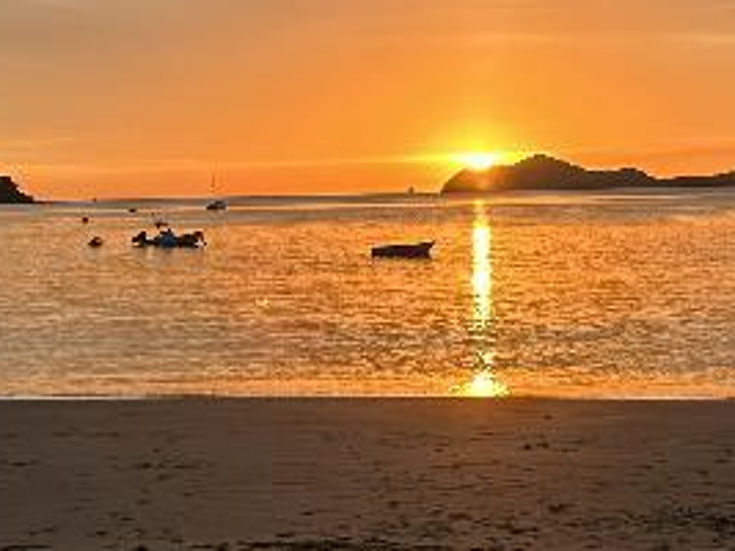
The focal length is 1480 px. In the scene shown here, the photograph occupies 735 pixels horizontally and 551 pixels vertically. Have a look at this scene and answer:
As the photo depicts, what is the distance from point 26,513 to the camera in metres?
16.2

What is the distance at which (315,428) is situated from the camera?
77.6 ft

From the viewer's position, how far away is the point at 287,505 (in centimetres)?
1644

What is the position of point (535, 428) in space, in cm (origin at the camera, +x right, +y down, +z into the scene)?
(257, 233, 2283)

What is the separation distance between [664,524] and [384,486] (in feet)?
12.8

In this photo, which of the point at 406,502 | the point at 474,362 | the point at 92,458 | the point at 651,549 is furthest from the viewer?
the point at 474,362

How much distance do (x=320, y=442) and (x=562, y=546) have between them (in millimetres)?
8345

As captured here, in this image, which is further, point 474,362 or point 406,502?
point 474,362

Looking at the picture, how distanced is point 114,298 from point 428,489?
2375 inches

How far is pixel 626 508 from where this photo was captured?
15.9 m

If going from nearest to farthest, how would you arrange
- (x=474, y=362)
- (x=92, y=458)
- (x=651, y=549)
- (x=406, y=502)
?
1. (x=651, y=549)
2. (x=406, y=502)
3. (x=92, y=458)
4. (x=474, y=362)

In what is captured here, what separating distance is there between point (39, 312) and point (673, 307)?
28.4 metres

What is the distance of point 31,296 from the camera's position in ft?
261

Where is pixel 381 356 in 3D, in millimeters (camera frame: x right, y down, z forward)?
(437, 2579, 47397)

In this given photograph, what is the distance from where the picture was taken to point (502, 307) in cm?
6821

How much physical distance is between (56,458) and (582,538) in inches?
347

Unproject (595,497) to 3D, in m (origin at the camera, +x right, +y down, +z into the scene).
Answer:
(2.54, 2.46, 16.64)

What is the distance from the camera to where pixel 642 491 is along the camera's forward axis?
17.0 meters

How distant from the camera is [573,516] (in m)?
15.5

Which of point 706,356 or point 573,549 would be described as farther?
point 706,356

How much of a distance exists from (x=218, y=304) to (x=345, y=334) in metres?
17.1

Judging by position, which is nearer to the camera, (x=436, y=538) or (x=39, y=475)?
(x=436, y=538)

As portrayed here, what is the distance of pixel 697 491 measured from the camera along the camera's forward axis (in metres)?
17.0
